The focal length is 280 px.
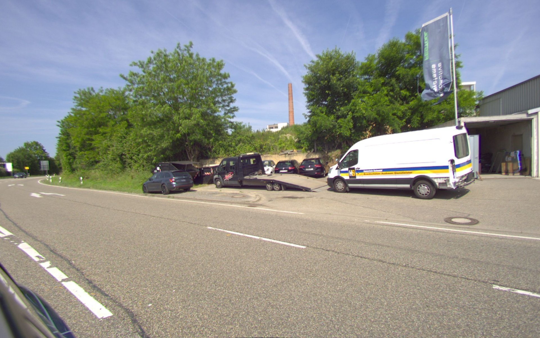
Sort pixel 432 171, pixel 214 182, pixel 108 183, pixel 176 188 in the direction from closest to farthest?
1. pixel 432 171
2. pixel 176 188
3. pixel 214 182
4. pixel 108 183

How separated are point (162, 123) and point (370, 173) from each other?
63.7 feet

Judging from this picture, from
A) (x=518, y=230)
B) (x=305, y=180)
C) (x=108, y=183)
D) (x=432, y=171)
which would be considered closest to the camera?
(x=518, y=230)

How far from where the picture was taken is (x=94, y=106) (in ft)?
117

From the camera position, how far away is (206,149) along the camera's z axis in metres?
27.8

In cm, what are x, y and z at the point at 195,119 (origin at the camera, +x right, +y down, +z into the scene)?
(-565, -385, 2261)

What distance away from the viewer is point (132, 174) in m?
26.6

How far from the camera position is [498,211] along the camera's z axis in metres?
7.93

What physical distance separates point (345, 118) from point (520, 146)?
454 inches

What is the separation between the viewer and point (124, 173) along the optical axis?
30.5 meters

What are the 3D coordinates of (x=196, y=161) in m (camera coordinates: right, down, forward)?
(-6.72, -0.64, 27.13)

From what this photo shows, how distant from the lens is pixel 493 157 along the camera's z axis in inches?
618

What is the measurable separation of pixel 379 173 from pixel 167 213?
8484 millimetres

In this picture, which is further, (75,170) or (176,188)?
(75,170)

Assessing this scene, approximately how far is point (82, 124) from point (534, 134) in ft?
141

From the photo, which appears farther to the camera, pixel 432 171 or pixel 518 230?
pixel 432 171

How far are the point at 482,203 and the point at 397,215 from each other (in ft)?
9.51

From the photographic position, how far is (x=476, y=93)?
20.6 meters

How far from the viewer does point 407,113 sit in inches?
853

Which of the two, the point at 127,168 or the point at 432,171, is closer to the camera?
the point at 432,171

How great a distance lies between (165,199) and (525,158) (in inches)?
705

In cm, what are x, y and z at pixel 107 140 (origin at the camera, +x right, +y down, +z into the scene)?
(-2016, -342, 3571)

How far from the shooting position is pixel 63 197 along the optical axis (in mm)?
18315
